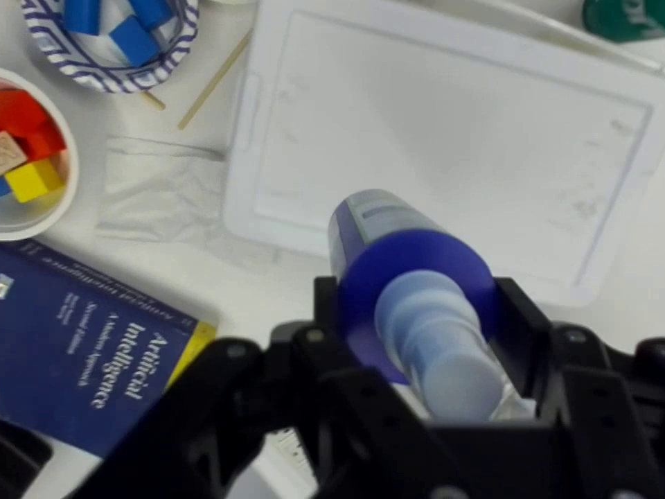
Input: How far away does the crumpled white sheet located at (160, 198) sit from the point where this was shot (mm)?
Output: roughly 515mm
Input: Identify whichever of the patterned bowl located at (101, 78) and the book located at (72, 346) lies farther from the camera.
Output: the book
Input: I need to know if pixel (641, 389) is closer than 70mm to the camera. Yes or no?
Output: no
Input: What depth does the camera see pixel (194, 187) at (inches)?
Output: roughly 19.7in
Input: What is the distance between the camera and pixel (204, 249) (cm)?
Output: roughly 53.9cm
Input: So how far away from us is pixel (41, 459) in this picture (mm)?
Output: roughly 572mm
